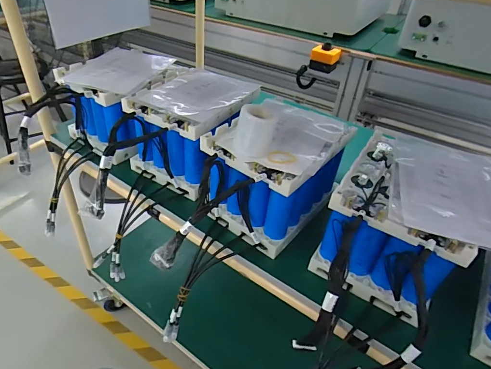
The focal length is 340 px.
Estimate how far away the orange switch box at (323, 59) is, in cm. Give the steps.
Edges: (310, 53), (339, 61)
Real size ≈ 9.8 cm
Size in pixels = sqrt((339 - 310)^2 + (61 - 53)^2) = 30 px
Distance = focal length * real size / size in pixels = 340 * 9.8 / 30 = 111.1 cm
